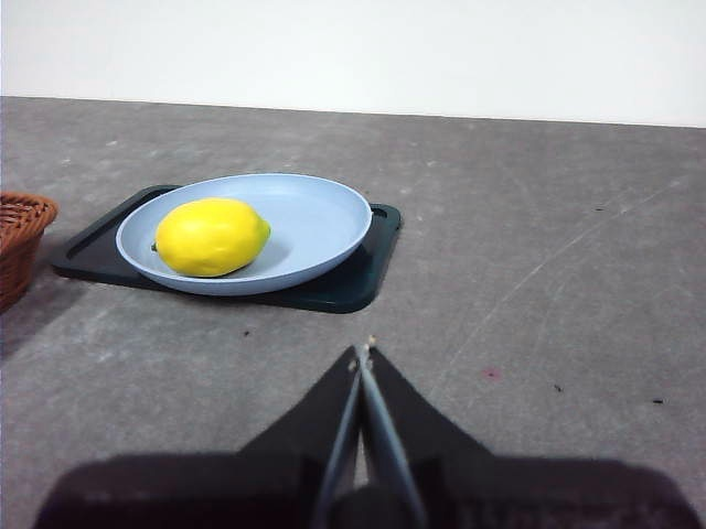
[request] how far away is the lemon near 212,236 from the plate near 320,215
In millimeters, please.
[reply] 129 mm
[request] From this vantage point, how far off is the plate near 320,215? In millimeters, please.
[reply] 451 mm
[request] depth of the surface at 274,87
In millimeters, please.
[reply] 783 mm
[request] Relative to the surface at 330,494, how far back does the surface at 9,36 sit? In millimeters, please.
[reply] 741 mm
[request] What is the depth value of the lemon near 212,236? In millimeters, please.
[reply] 342 mm
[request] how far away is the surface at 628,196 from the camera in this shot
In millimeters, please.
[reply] 505 mm
